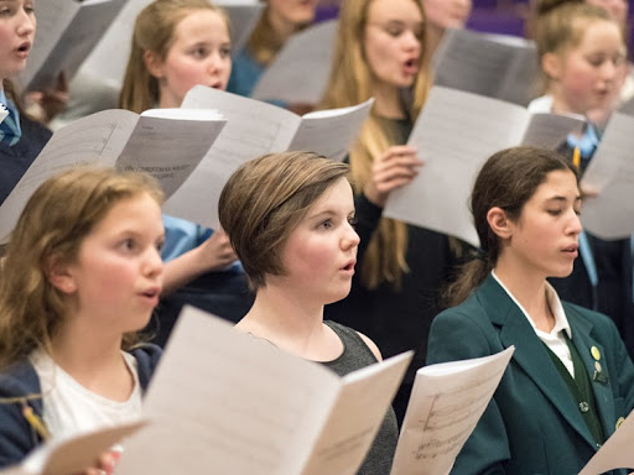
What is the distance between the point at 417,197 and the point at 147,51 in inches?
33.6

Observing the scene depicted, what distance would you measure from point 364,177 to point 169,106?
0.59 m

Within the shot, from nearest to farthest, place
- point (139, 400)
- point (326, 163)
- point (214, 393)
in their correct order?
point (214, 393), point (139, 400), point (326, 163)

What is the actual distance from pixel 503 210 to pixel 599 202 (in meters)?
1.59

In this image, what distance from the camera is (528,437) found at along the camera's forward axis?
229 inches

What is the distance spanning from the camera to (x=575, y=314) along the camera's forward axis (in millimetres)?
6435

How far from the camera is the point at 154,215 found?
4515 mm

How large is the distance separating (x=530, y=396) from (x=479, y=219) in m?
0.72

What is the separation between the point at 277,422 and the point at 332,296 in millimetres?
1495

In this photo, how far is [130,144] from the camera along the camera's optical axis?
565cm

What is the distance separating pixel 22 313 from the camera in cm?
445

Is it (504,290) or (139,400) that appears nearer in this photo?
(139,400)

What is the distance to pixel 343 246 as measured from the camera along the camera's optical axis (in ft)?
17.8

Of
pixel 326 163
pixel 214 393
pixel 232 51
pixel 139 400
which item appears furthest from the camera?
pixel 232 51

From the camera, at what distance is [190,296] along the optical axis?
682cm

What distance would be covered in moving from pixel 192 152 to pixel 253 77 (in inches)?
139

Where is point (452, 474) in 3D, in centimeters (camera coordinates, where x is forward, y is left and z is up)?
(572, -29, -50)

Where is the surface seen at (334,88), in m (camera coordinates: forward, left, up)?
(8.16, -0.05, 0.45)

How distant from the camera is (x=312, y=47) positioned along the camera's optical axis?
8.63 metres

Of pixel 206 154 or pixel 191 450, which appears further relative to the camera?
pixel 206 154

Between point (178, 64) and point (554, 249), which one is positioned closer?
point (554, 249)

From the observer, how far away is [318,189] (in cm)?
543

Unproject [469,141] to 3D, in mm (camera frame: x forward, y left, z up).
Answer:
(7333, -416, 261)
